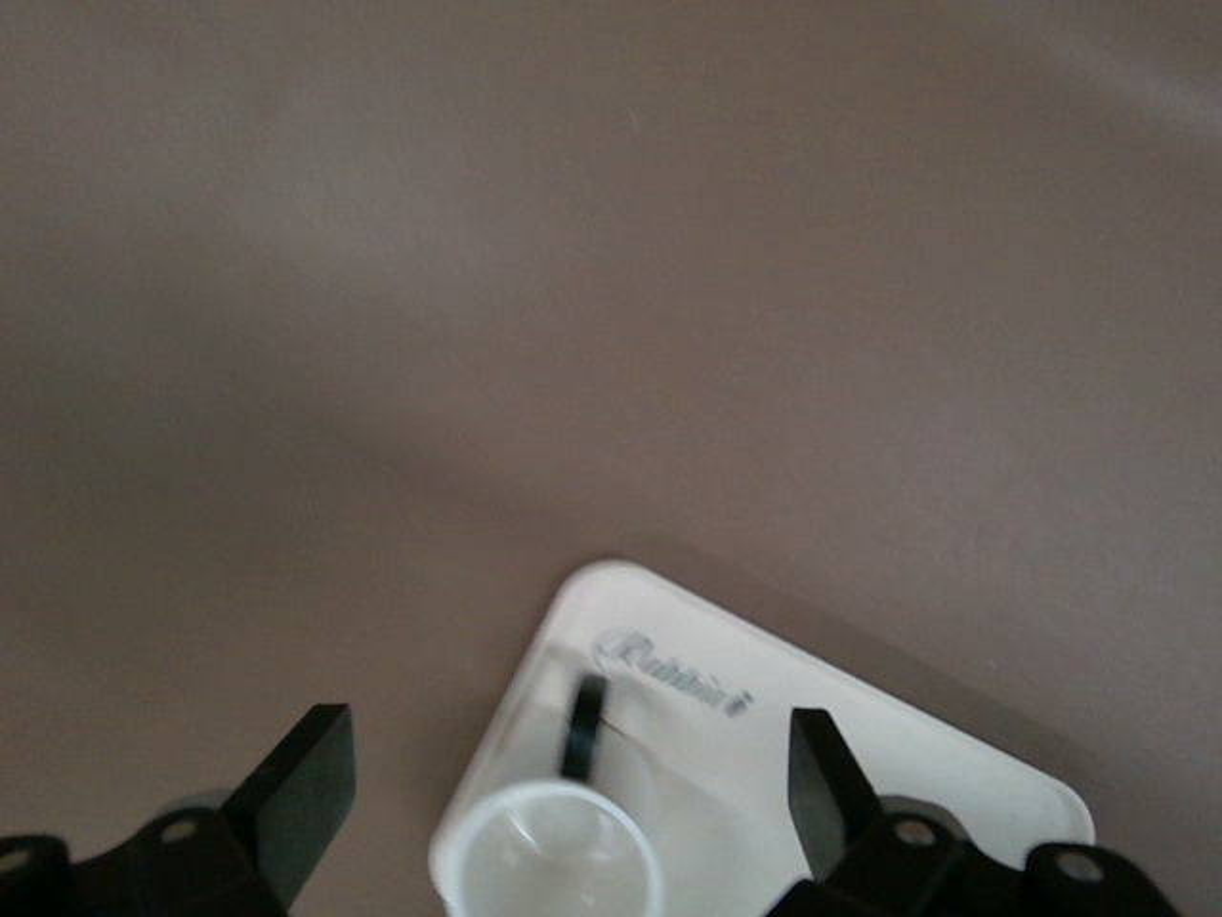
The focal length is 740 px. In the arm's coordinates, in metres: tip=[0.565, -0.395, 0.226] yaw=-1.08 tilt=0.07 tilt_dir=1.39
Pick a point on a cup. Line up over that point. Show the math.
Cup: at (548, 845)
Going straight down, the gripper lands at: (623, 564)
Gap right in the image ≈ -0.045 m
Gap up in the image ≈ -0.158 m
Image right, in the arm's axes = (cos(yaw), sin(yaw)) = (cos(-1.08), sin(-1.08)) = (0.471, -0.882)
Image up, in the arm's axes = (-sin(yaw), cos(yaw)) = (0.882, 0.471)
Move = gap right × image right + gap up × image up = -0.045 × (0.471, -0.882) + (-0.158) × (0.882, 0.471) = (-0.161, -0.035) m
New position = tip + move = (0.565, -0.395) + (-0.161, -0.035) = (0.404, -0.430) m
Distance to move = √((-0.161)² + (-0.035)²) = 0.165 m
Lined up already (within 0.02 m)? 0.165 ≥ 0.02, so no
